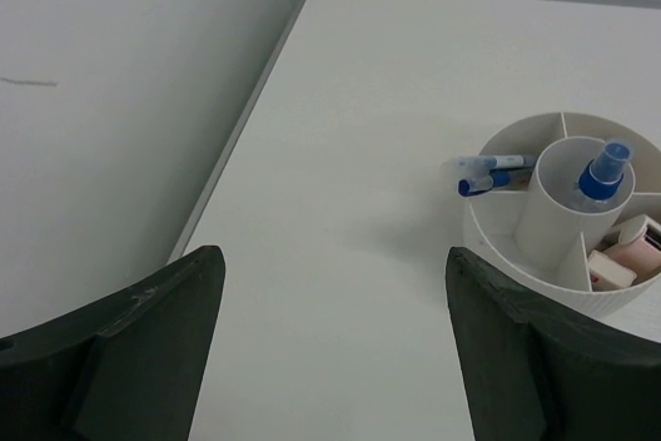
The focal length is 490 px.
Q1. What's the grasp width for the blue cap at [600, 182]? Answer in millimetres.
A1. 20 mm.

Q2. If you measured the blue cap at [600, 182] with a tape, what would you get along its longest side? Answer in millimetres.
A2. 40 mm.

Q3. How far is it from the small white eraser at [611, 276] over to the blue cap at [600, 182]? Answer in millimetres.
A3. 65 mm.

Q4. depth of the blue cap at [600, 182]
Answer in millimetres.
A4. 299 mm.

